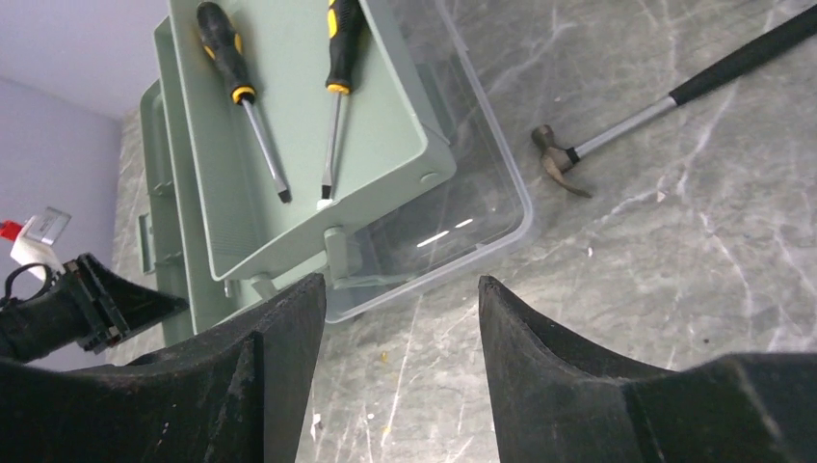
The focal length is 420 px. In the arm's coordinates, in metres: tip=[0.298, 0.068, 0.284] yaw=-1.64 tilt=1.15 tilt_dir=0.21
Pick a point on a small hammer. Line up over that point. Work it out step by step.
Small hammer: at (665, 101)
Where the gripper would land: (567, 303)
Gap right in the image ≈ 0.096 m
Gap up in the image ≈ 0.168 m
Image right, in the arm's axes = (cos(yaw), sin(yaw)) = (cos(-1.64), sin(-1.64)) = (-0.069, -0.998)
Image up, in the arm's axes = (-sin(yaw), cos(yaw)) = (0.998, -0.069)
Move = gap right × image right + gap up × image up = 0.096 × (-0.069, -0.998) + 0.168 × (0.998, -0.069) = (0.161, -0.107) m
Target = tip + move = (0.298, 0.068) + (0.161, -0.107) = (0.459, -0.039) m
Distance to move = √(0.161² + (-0.107)²) = 0.193 m
Already lined up (within 0.02 m)? 0.193 ≥ 0.02, so no
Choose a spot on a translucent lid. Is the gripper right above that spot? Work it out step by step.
Translucent lid: at (462, 193)
Where the gripper would land: (567, 303)
Gap right in the image ≈ -0.098 m
Gap up in the image ≈ 0.116 m
Image right, in the arm's axes = (cos(yaw), sin(yaw)) = (cos(-1.64), sin(-1.64)) = (-0.069, -0.998)
Image up, in the arm's axes = (-sin(yaw), cos(yaw)) = (0.998, -0.069)
Move = gap right × image right + gap up × image up = -0.098 × (-0.069, -0.998) + 0.116 × (0.998, -0.069) = (0.123, 0.090) m
Target = tip + move = (0.298, 0.068) + (0.123, 0.090) = (0.421, 0.158) m
Distance to move = √(0.123² + 0.090²) = 0.152 m
Lined up (within 0.02 m)? 0.152 ≥ 0.02, so no
